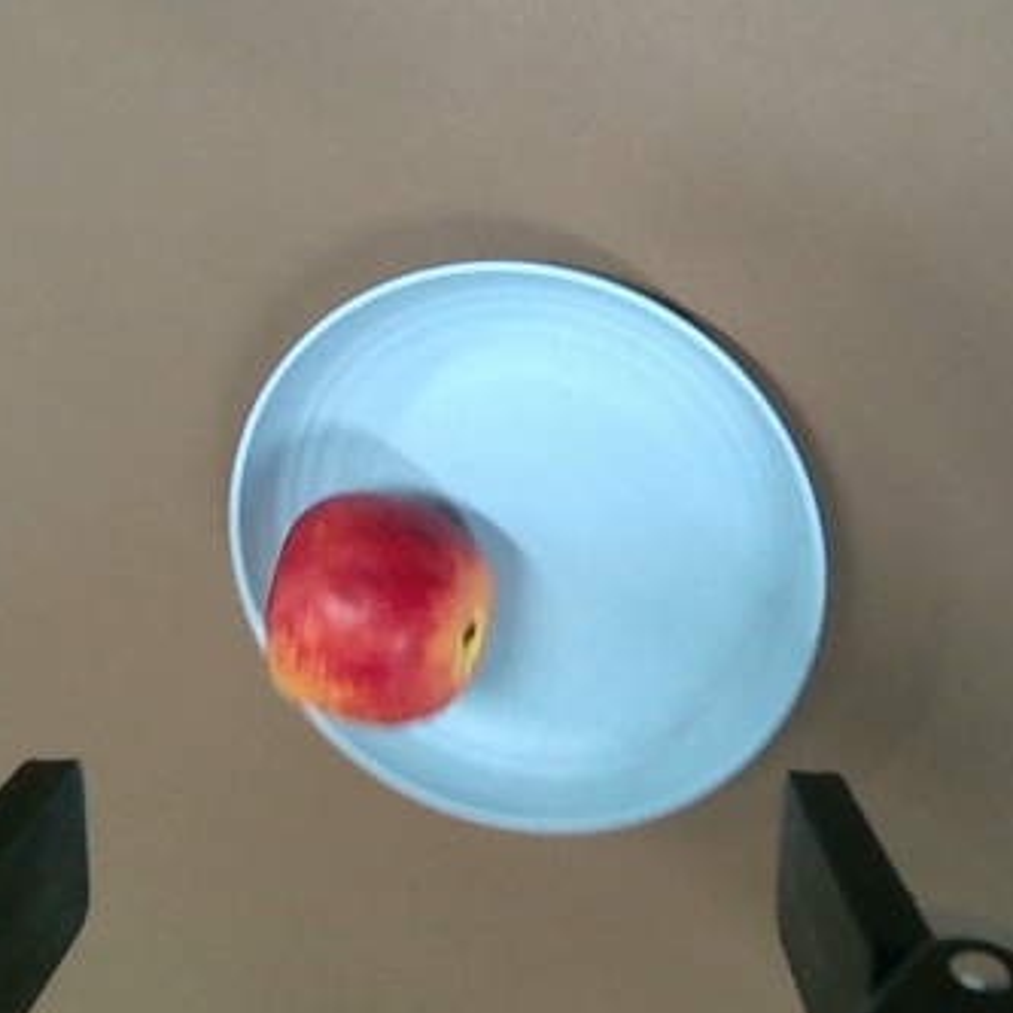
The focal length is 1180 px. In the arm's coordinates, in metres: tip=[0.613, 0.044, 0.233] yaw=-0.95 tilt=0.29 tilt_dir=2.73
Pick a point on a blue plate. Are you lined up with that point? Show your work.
Blue plate: pixel (625, 473)
Where the gripper would land: (649, 425)
Offset right in the picture ≈ -0.007 m
Offset up in the picture ≈ -0.017 m
Picture right, in the arm's axes = (cos(yaw), sin(yaw)) = (cos(-0.95), sin(-0.95)) = (0.582, -0.813)
Picture up, in the arm's axes = (-sin(yaw), cos(yaw)) = (0.813, 0.582)
Move = offset right × picture right + offset up × picture up = -0.007 × (0.582, -0.813) + (-0.017) × (0.813, 0.582) = (-0.018, -0.004) m
New position = tip + move = (0.613, 0.044) + (-0.018, -0.004) = (0.595, 0.040) m
Length of the move = √((-0.018)² + (-0.004)²) = 0.018 m
Lined up (within 0.02 m)? 0.018 < 0.02, so yes
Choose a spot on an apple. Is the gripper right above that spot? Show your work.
Apple: pixel (381, 594)
Where the gripper would land: (649, 425)
Offset right in the picture ≈ -0.072 m
Offset up in the picture ≈ -0.041 m
Picture right, in the arm's axes = (cos(yaw), sin(yaw)) = (cos(-0.95), sin(-0.95)) = (0.582, -0.813)
Picture up, in the arm's axes = (-sin(yaw), cos(yaw)) = (0.813, 0.582)
Move = offset right × picture right + offset up × picture up = -0.072 × (0.582, -0.813) + (-0.041) × (0.813, 0.582) = (-0.075, 0.035) m
New position = tip + move = (0.613, 0.044) + (-0.075, 0.035) = (0.538, 0.079) m
Length of the move = √((-0.075)² + 0.035²) = 0.083 m
Lined up (within 0.02 m)? 0.083 ≥ 0.02, so no
